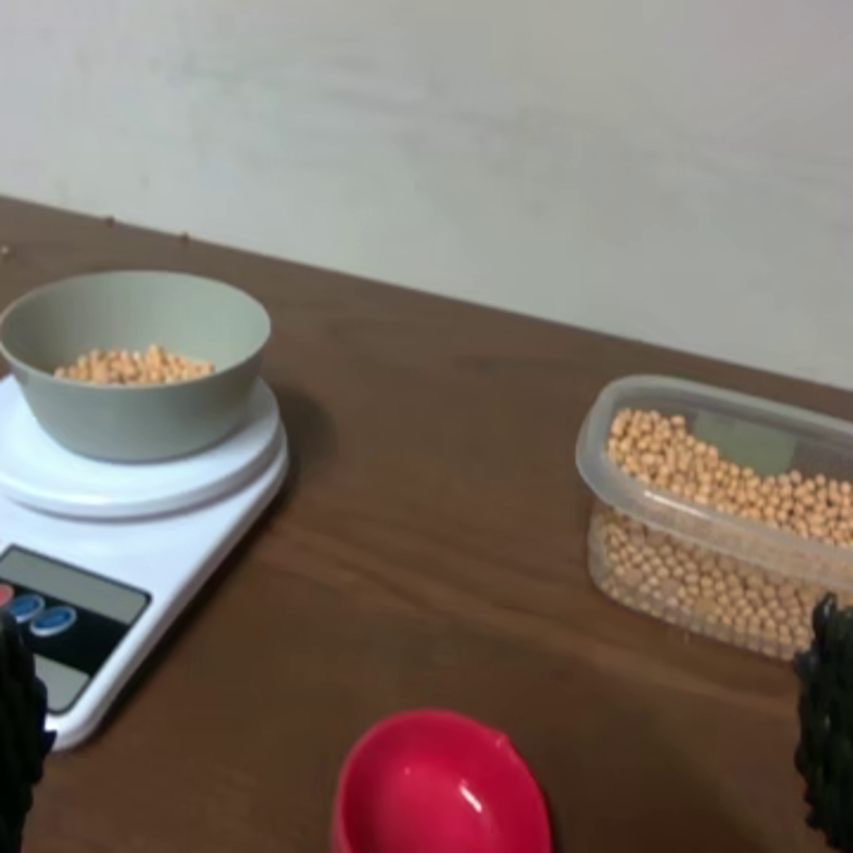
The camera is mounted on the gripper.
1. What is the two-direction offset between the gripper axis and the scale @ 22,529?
left by 6.2 in, down by 3.9 in
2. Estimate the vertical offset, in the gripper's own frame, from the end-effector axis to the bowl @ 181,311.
down by 1.6 in
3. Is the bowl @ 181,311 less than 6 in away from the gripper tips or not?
no
